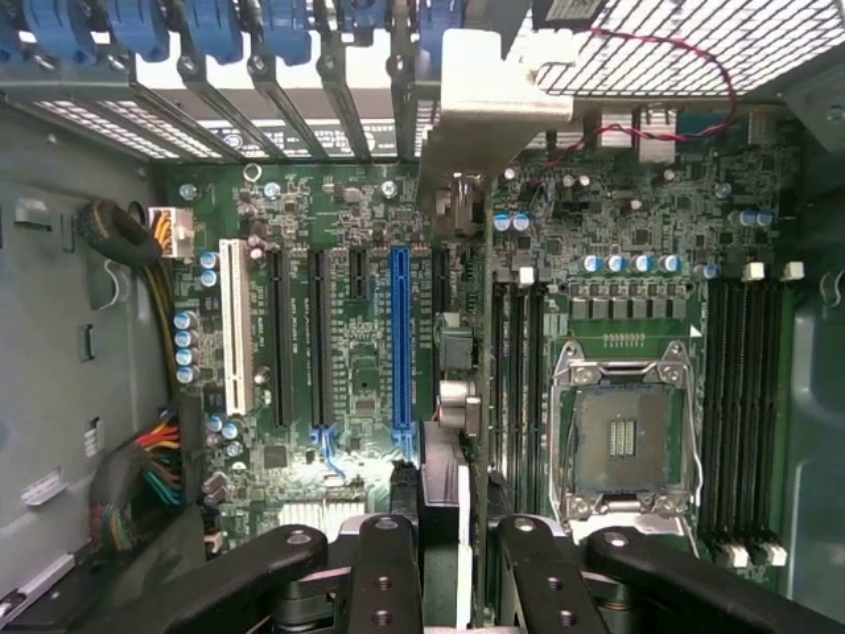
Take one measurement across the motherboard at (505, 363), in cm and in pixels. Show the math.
Actual size ≈ 30.2 cm
Edge pixels: (182, 382), (770, 349)
Size in pixels = √((770 - 182)² + (382 - 349)²) = 589 px
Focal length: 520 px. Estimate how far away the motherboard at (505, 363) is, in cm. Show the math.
Distance = focal length × actual size / size in pixels = 520 × 30.2 / 589 = 26.7 cm
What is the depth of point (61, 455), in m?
0.19
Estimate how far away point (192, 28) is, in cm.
13.6
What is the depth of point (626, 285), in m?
0.27
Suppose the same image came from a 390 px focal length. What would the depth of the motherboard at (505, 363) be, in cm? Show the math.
Distance = focal length × actual size / size in pixels = 390 × 30.2 / 589 = 20.0 cm
